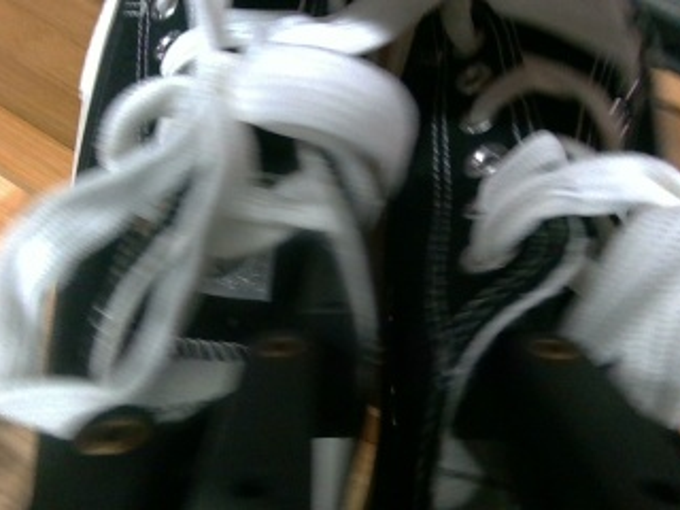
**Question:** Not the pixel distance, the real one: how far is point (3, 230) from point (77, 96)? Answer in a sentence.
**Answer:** They're about 21.4 centimetres apart.

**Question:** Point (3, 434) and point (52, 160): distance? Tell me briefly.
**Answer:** Just about 21.8 centimetres.

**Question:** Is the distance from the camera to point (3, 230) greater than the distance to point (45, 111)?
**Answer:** yes

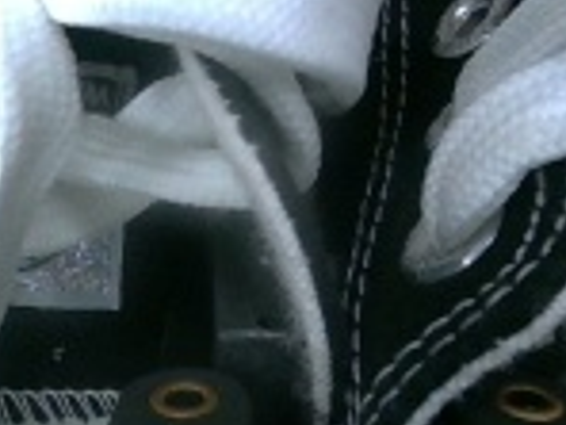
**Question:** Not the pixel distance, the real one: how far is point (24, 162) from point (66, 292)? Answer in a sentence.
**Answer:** They're about 2.3 centimetres apart.

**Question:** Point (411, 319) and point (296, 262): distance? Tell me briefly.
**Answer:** Just about 1.3 centimetres.

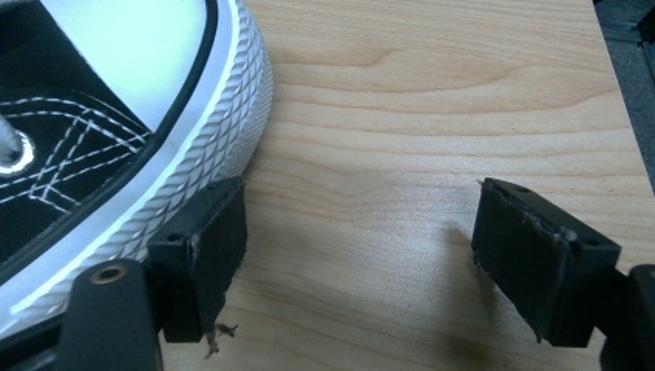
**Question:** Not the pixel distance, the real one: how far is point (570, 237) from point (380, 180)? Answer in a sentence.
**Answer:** They're about 6.2 centimetres apart.

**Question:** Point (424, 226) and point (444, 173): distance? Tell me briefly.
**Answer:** Just about 2.2 centimetres.

